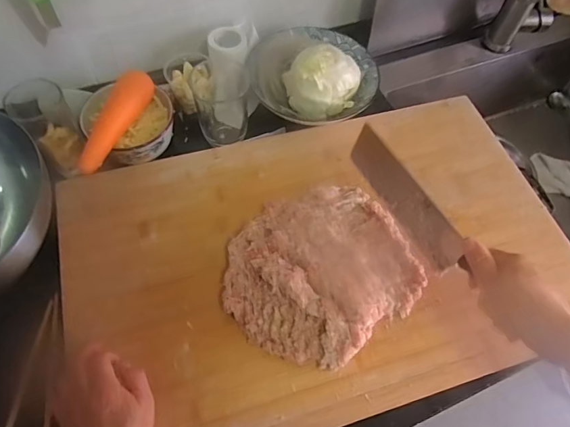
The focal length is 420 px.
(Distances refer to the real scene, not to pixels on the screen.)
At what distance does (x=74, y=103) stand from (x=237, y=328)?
385mm

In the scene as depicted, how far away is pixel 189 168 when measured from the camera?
1.941ft

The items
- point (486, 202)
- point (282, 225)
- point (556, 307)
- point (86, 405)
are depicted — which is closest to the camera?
point (556, 307)

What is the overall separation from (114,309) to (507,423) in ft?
3.599

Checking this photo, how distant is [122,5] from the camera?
0.557 meters

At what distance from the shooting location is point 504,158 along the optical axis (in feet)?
2.034

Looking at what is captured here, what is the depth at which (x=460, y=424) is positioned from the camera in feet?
3.690

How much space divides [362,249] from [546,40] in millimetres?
668

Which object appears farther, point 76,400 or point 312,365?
point 312,365

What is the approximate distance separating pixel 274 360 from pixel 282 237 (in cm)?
14.1

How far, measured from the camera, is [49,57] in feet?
1.810

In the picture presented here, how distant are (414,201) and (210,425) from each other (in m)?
0.327

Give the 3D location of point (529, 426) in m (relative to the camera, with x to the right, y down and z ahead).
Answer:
(0.637, 0.555, 1.091)

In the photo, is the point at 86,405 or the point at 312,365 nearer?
the point at 86,405

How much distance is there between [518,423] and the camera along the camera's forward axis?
1100 mm

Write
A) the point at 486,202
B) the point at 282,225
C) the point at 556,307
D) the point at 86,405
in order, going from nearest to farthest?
the point at 556,307 < the point at 86,405 < the point at 282,225 < the point at 486,202

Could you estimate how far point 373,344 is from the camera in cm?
49.3

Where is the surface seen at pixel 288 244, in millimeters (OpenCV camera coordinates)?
(4, 37, 498)

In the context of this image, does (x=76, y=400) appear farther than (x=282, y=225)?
No

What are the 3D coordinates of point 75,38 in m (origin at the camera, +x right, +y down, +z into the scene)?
(-0.280, -0.235, 0.555)

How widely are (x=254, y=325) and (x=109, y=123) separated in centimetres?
31.5

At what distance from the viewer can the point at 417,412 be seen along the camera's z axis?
0.472m

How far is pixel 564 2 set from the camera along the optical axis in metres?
0.578
